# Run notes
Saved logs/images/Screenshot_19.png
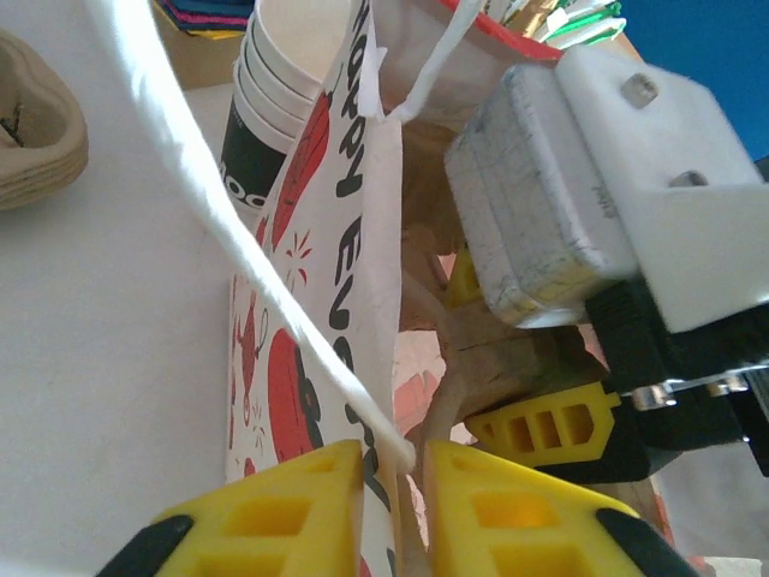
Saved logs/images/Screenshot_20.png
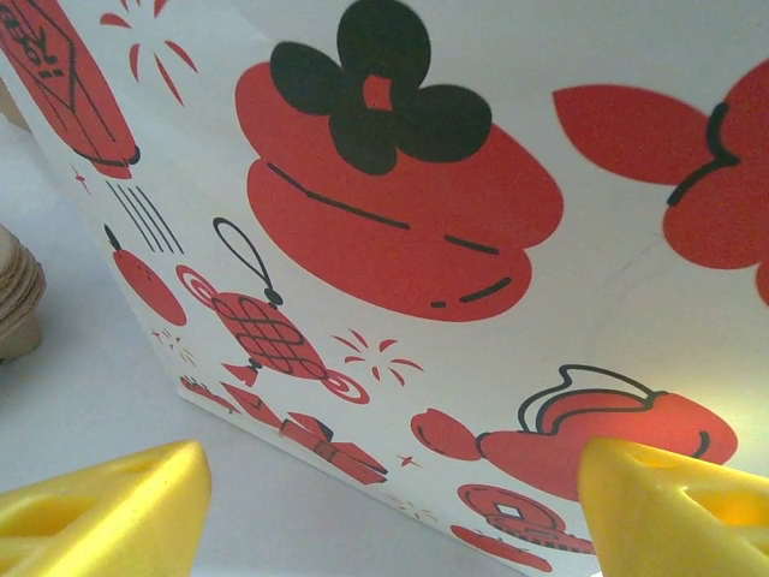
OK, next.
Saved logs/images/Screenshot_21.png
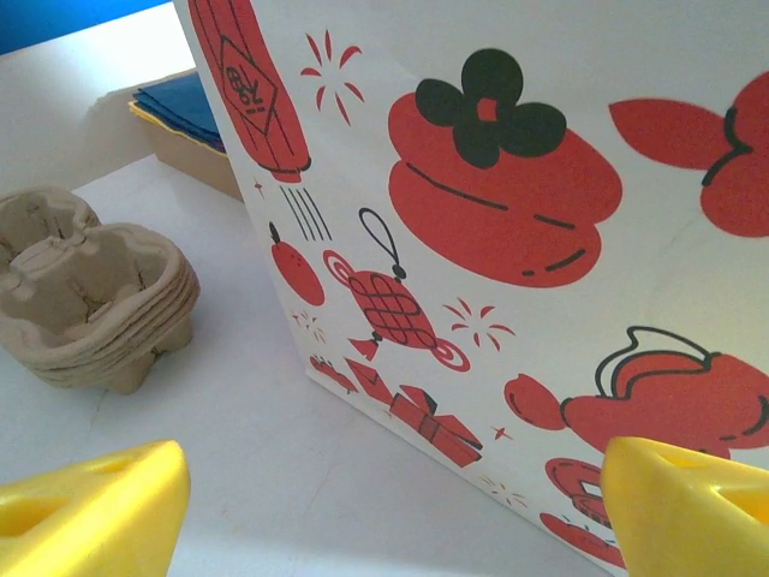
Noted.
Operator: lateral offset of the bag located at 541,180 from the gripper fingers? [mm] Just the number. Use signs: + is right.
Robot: +34
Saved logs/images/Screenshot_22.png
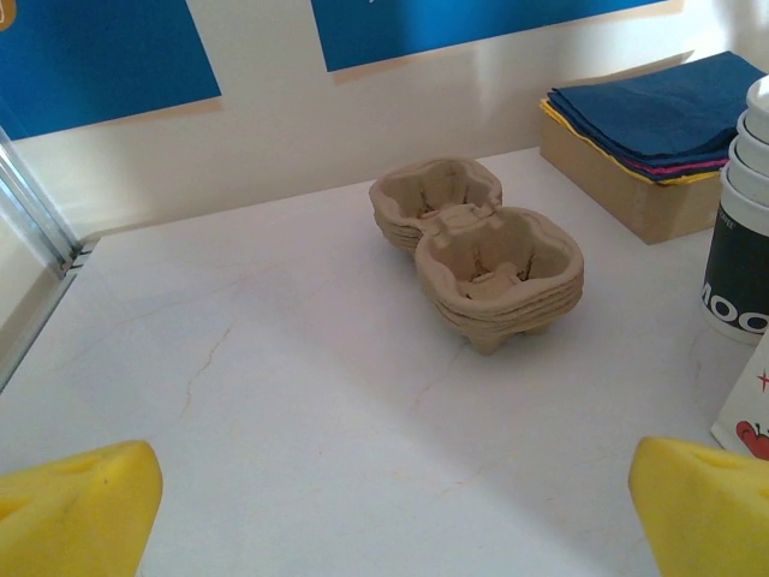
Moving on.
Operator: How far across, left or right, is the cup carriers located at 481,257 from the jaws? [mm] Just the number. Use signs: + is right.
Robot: +72
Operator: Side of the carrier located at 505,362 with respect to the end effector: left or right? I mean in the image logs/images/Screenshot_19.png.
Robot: right
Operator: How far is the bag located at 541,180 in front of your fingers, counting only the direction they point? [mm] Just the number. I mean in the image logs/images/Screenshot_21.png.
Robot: 39
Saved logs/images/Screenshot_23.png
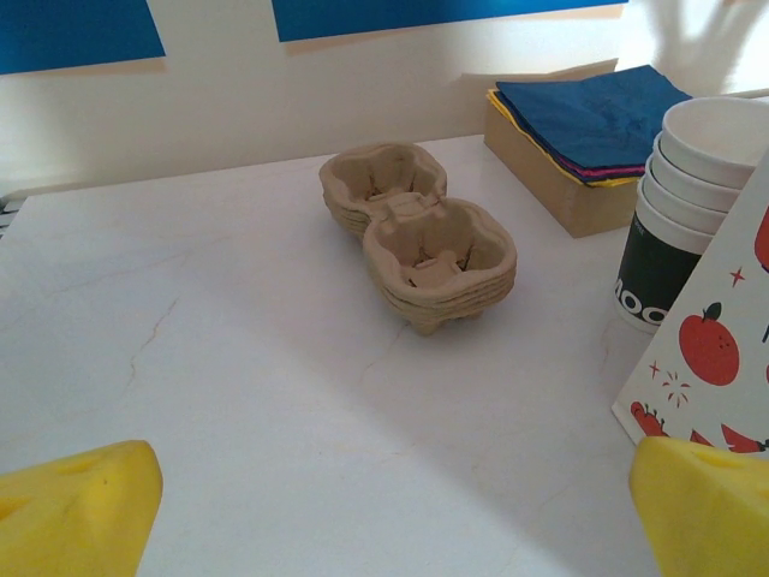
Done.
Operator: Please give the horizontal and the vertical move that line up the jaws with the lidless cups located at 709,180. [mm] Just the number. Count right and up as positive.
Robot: [+183, +11]
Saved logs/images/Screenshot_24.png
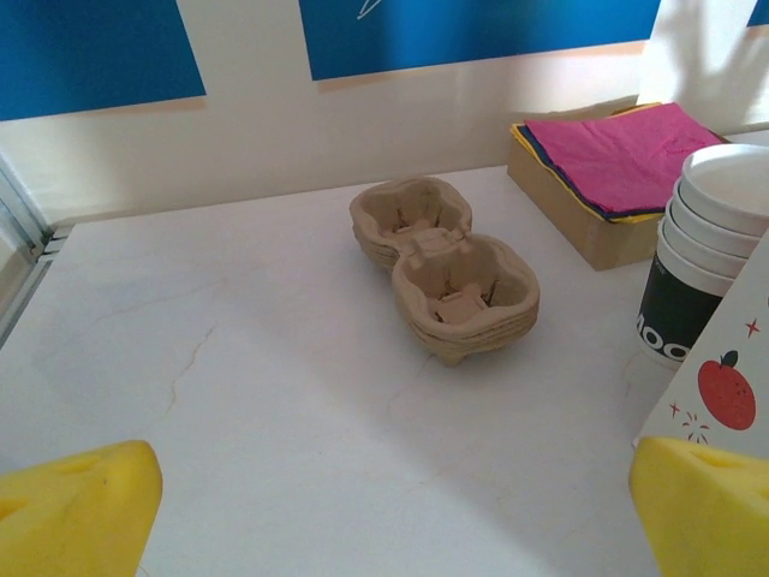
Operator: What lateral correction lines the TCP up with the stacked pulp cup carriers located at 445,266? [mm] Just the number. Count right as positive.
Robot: +48
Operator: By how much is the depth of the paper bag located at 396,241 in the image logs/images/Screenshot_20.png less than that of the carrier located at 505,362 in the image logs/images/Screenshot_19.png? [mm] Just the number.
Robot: 63
